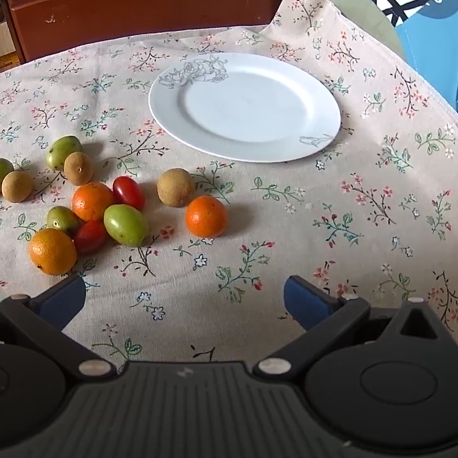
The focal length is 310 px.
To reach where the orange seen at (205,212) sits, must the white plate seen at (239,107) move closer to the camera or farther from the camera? closer
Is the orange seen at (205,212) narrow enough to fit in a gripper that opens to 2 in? yep
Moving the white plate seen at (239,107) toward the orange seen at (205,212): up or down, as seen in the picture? down
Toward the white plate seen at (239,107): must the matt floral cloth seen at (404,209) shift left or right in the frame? left
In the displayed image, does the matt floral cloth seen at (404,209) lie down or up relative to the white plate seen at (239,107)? down
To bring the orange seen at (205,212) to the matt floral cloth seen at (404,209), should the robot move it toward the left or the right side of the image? right
